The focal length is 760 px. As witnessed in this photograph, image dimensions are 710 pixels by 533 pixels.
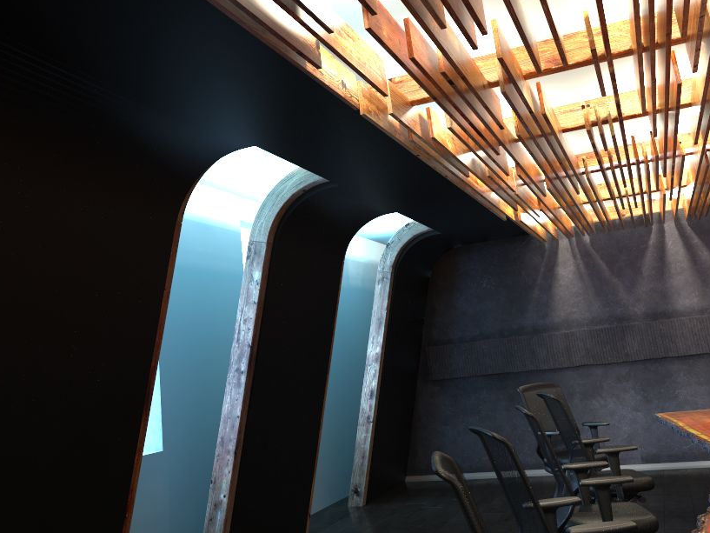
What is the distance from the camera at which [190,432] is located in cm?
711

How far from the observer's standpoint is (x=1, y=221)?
3746 millimetres

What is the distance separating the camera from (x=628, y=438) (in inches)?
392

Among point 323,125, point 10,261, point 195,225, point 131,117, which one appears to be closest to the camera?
point 10,261

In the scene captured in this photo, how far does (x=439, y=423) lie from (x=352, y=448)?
1236 mm

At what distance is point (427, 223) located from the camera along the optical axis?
8.63 metres

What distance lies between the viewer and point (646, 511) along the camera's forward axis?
4784 millimetres

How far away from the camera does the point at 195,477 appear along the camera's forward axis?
7100 millimetres

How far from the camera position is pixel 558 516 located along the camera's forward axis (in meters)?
4.82

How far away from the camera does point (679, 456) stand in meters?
9.75

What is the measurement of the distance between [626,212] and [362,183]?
515 centimetres

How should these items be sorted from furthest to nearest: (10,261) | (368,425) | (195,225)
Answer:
(368,425) > (195,225) > (10,261)

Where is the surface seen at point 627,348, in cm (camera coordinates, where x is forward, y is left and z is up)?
(1000, -344, -100)

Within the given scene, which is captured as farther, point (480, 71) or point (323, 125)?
point (323, 125)

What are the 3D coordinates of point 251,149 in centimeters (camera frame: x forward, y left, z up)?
(680, 94, 106)

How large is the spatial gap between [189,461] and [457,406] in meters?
4.69

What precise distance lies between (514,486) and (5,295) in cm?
264

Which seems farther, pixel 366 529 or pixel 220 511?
pixel 366 529

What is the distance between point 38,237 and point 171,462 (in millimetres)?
3329

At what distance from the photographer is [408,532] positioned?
25.3 feet

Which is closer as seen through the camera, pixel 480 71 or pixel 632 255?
pixel 480 71

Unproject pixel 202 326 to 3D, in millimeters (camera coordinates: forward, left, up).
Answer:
(7504, 1489, -575)

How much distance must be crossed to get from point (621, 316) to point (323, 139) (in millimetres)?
6405
